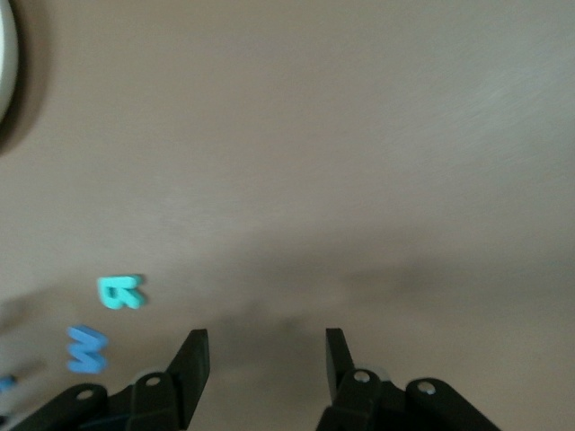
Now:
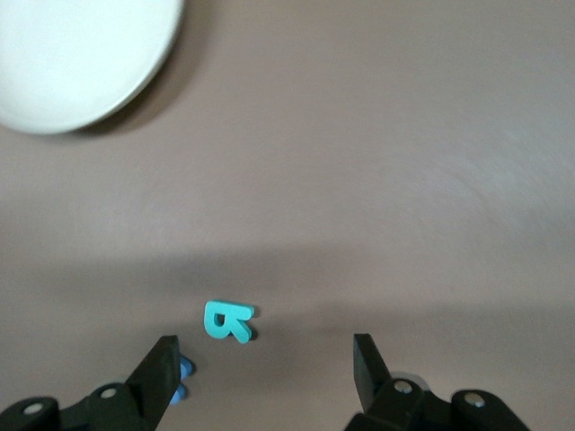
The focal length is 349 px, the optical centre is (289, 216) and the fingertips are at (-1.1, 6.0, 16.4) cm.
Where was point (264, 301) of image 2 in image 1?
[149, 269]
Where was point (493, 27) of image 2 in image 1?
out of view
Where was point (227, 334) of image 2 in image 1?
[121, 304]
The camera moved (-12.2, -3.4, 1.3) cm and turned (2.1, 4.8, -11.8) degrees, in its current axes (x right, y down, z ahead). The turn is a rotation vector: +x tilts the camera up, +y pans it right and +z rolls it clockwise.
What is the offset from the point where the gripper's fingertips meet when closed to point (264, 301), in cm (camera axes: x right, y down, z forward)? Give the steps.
Same point in image 1: (149, 269)
Lens distortion: small
Corrected for the turn = (149, 269) rotated by (-2.1, -4.8, 11.8) degrees = (103, 250)
Parallax in x = 103 − 264 = -161 px
Pixels from centre = 103 − 289 = -186 px
Depth = (focal length × move right − pixels from centre × move ahead) / parallax = (349 × (-12.2) − (-186) × 1.3) / (-161) = (-4257.8 − (-241.8)) / (-161) = -4016 / (-161) = 24.9 cm
Right of the camera = (x − centre x) × depth / focal length = (264 − 289) × 24.9 / 349 = -1.8 cm
Down from the camera = (y − centre y) × depth / focal length = (301 − 216) × 24.9 / 349 = 6.1 cm
From the fingertips = (right, down, depth) − fingertips = (-1.8, 6.1, 24.9) − (-1.1, 6.0, 16.4) = (-0.7, 0.1, 8.5) cm
Between the fingers? no
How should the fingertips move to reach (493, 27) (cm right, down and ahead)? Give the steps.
Same point in image 1: out of view, so can't triangulate
Depth ≈ 21.9 cm
Right of the camera ≈ 13.0 cm
Down from the camera ≈ -12.1 cm
From the fingertips = (right, down, depth) − fingertips = (13.0, -12.1, 21.9) − (-1.1, 6.0, 16.4) = (14.1, -18.1, 5.5) cm
Between the fingers? no
